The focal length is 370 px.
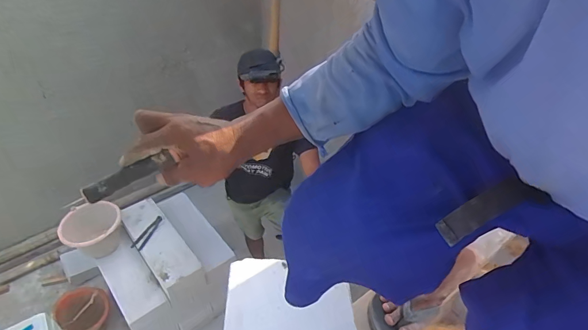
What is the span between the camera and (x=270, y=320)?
543 mm

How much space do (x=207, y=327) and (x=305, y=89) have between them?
1889 millimetres

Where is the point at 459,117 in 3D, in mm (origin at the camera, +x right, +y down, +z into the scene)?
(156, -45, 353)

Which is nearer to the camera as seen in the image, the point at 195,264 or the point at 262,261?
the point at 262,261

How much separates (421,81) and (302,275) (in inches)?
9.48

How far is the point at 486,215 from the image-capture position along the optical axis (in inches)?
12.64

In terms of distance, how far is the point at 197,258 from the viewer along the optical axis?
164.8 centimetres

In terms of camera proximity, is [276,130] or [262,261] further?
[262,261]

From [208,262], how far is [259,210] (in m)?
0.325

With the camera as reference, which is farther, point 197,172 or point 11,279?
point 11,279

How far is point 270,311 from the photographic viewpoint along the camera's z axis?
55.1cm

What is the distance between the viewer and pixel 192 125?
38.0 cm

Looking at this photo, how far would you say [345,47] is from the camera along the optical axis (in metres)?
0.384

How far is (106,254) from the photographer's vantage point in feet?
5.411

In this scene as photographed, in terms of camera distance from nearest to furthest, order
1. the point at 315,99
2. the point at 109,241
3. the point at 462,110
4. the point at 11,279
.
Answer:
the point at 462,110 → the point at 315,99 → the point at 109,241 → the point at 11,279

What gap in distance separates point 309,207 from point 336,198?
0.030m

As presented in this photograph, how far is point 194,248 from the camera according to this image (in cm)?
166.7

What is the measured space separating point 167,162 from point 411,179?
251mm

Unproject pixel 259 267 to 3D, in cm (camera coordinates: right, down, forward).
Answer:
(-5.5, 16.4, 60.0)

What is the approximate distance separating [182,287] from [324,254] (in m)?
1.421

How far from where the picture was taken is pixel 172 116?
383 mm

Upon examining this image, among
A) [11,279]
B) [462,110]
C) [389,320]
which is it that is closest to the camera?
[462,110]

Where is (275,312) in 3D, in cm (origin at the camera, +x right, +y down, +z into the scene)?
(-2.7, 21.8, 55.2)
